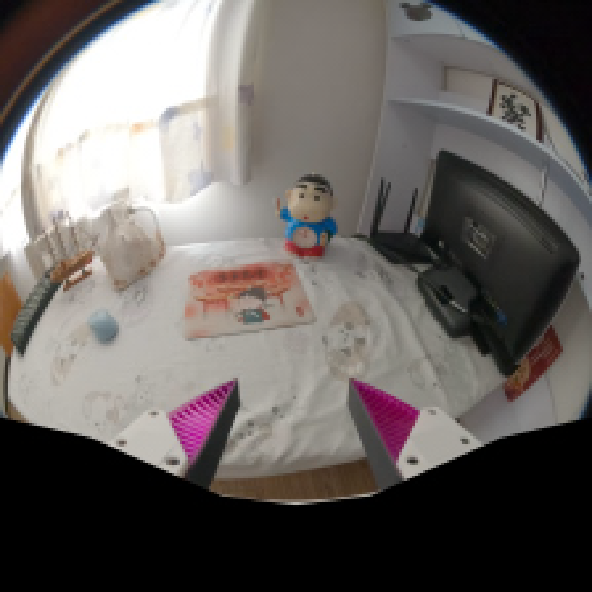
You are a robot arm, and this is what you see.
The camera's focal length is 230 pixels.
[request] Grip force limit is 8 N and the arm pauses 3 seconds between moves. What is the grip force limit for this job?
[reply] The grip force limit is 8 N.
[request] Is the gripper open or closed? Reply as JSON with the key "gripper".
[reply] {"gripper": "open"}
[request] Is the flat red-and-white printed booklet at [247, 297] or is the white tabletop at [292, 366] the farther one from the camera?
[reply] The flat red-and-white printed booklet
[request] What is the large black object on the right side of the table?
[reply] A monitor
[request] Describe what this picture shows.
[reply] A two-fingered gripper reaches over a table with a white patterned cloth, holding a cartoon figure, a printed mat, a drawstring bag, a router and a monitor beside a curtained window.
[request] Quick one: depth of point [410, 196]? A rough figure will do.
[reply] 86 centimeters
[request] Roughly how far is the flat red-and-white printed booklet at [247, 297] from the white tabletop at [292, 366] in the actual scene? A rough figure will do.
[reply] 19 centimeters
